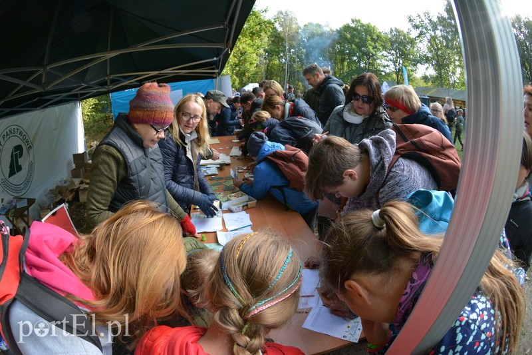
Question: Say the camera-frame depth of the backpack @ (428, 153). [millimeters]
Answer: roughly 1703 mm

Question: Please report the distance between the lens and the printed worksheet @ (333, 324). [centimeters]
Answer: roughly 157.4 cm

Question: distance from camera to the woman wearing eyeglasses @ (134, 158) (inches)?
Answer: roughly 71.2 in

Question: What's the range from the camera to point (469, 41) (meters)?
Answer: roughly 0.727 m

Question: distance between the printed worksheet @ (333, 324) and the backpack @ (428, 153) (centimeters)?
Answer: roughly 83.3 cm

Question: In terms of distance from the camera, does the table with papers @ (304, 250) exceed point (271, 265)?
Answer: yes

